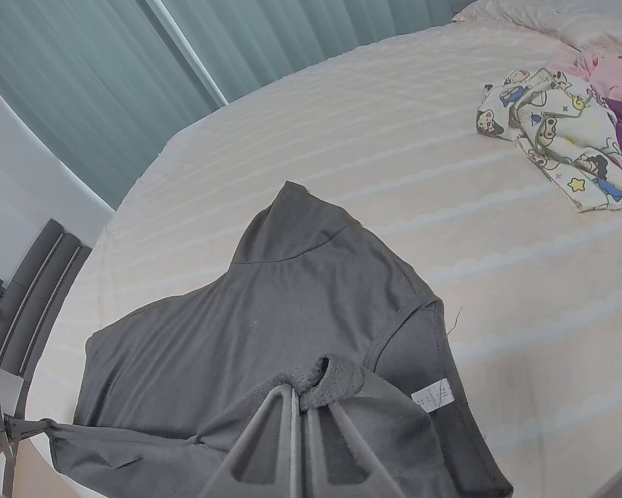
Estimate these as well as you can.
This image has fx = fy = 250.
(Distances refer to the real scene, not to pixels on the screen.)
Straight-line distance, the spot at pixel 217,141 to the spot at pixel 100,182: 74.3 inches.
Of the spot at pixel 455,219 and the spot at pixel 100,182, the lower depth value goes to the spot at pixel 455,219.
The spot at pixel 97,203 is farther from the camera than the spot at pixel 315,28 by 33.7 inches.
